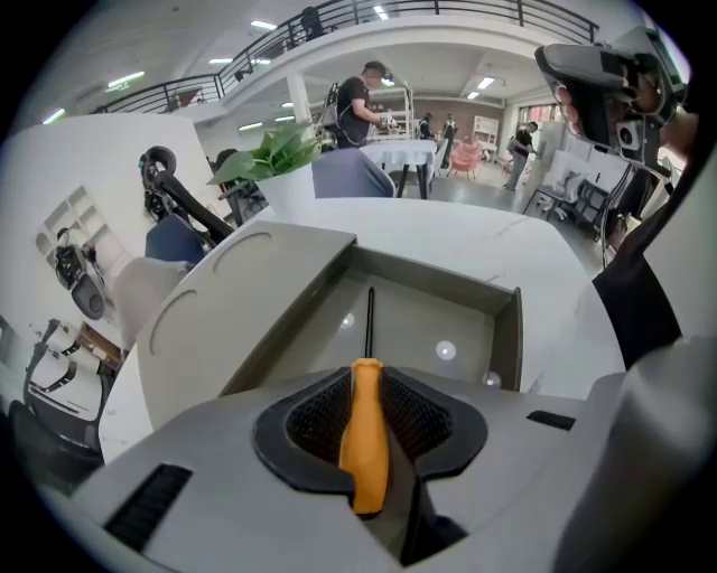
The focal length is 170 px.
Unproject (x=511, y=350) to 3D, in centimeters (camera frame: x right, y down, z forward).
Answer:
(9.7, 4.3, 8.6)

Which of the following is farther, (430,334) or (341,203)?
(341,203)

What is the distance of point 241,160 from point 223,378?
0.944 ft

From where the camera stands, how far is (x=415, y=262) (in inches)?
5.74

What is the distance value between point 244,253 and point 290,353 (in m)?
0.129

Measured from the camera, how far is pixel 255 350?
9.8 centimetres

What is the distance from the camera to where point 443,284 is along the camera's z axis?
14.4 centimetres

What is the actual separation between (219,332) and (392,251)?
21.0 cm

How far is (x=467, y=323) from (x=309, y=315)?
5.85 inches

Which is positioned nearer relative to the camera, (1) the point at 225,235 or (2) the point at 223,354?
(2) the point at 223,354

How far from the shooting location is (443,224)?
0.836 feet

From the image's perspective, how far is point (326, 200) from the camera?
0.378 meters

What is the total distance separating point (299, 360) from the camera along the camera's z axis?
0.132 meters

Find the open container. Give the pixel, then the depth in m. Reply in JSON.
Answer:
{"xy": [506, 336], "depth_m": 0.099}

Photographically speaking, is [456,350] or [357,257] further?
[357,257]

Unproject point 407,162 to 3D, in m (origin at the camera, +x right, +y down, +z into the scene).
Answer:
(0.321, -0.890, 1.046)

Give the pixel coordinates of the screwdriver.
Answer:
(366, 442)

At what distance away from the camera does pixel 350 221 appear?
0.964 ft

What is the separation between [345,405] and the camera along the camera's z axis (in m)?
0.086
